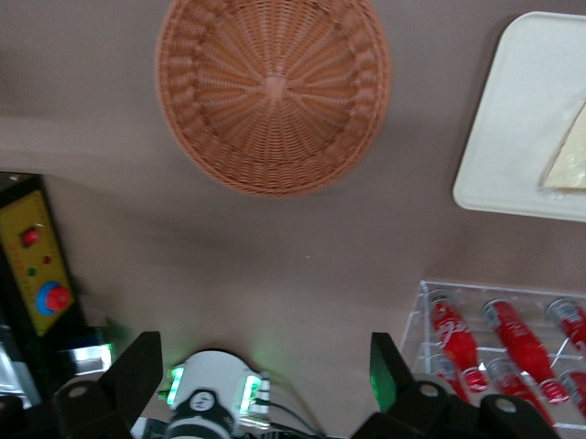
<question>Can you tell how far the round reddish-brown wicker basket located at [272, 91] is from the camera (mm)? Digits only.</question>
<answer>488</answer>
